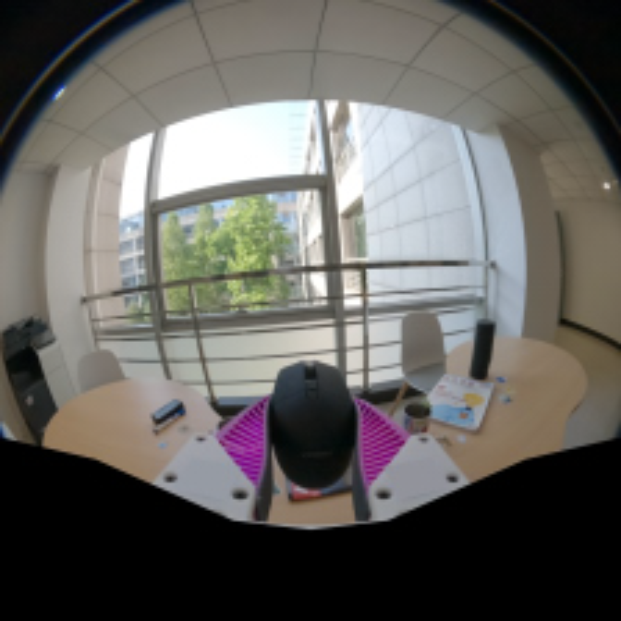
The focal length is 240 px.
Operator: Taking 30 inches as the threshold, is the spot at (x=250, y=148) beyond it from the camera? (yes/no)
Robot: yes
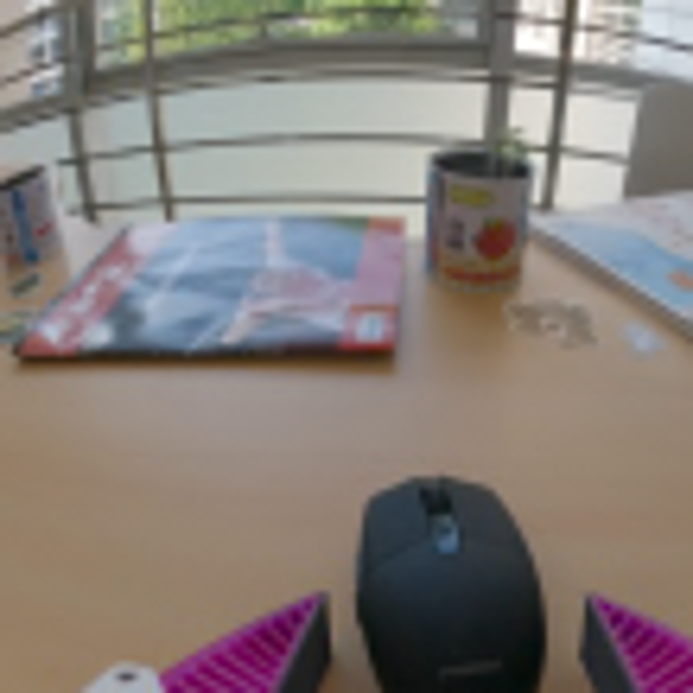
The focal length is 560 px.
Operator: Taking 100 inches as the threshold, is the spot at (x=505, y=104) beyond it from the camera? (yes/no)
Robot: no
